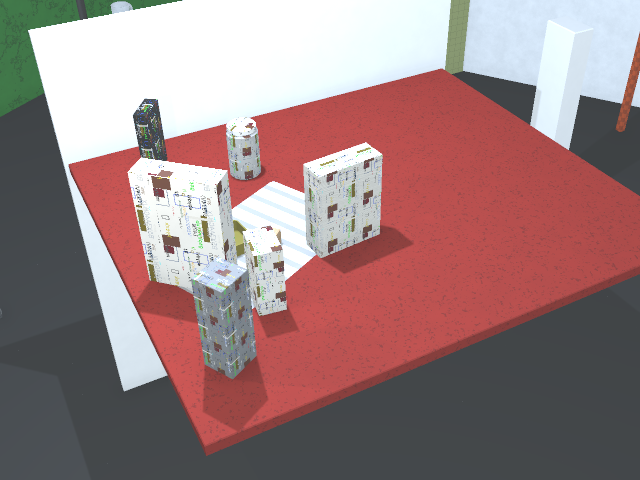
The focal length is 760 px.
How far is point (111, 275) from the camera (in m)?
2.356
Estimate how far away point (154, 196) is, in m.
1.530
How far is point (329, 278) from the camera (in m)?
1.680
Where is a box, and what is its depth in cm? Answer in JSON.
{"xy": [265, 270], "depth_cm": 151.9}
